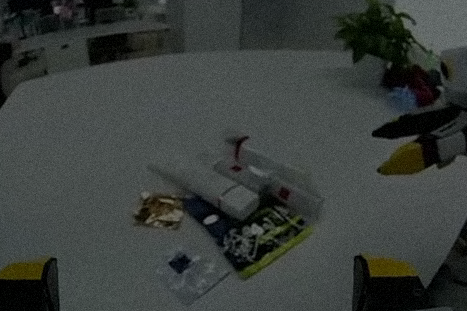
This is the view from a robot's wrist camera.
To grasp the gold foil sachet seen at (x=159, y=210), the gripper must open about 6.5 centimeters.
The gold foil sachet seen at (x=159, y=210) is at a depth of 33.9 centimeters.
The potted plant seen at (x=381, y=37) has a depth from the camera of 70.4 centimeters.
